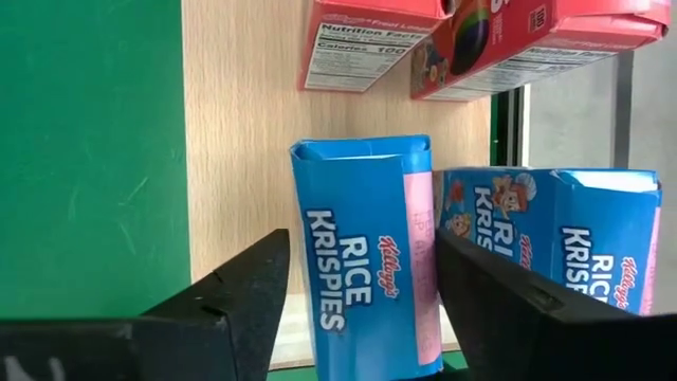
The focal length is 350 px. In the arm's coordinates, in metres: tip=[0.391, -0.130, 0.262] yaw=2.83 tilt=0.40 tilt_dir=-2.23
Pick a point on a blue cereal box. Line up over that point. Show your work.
Blue cereal box: pixel (363, 178)
Going straight down, the gripper lands at: (370, 246)
Error right in the picture ≈ -0.006 m
Error up in the picture ≈ 0.021 m
Picture right, in the arm's axes = (cos(yaw), sin(yaw)) = (cos(2.83), sin(2.83)) = (-0.952, 0.307)
Picture up, in the arm's axes = (-sin(yaw), cos(yaw)) = (-0.307, -0.952)
Move = error right * picture right + error up * picture up = -0.006 * (-0.952, 0.307) + 0.021 * (-0.307, -0.952) = (-0.001, -0.022) m
New position = tip + move = (0.391, -0.130) + (-0.001, -0.022) = (0.390, -0.152) m
Distance to move = sqrt((-0.001)^2 + (-0.022)^2) = 0.022 m
Already lined up (within 0.02 m)? 0.022 >= 0.02, so no
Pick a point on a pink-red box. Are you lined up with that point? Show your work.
Pink-red box: pixel (509, 42)
Going straight down, the gripper lands at: (370, 246)
Error right in the picture ≈ 0.054 m
Error up in the picture ≈ 0.072 m
Picture right, in the arm's axes = (cos(yaw), sin(yaw)) = (cos(2.83), sin(2.83)) = (-0.952, 0.307)
Picture up, in the arm's axes = (-sin(yaw), cos(yaw)) = (-0.307, -0.952)
Move = error right * picture right + error up * picture up = 0.054 * (-0.952, 0.307) + 0.072 * (-0.307, -0.952) = (-0.074, -0.052) m
New position = tip + move = (0.391, -0.130) + (-0.074, -0.052) = (0.317, -0.182) m
Distance to move = sqrt((-0.074)^2 + (-0.052)^2) = 0.090 m
Lined up (within 0.02 m)? 0.090 >= 0.02, so no
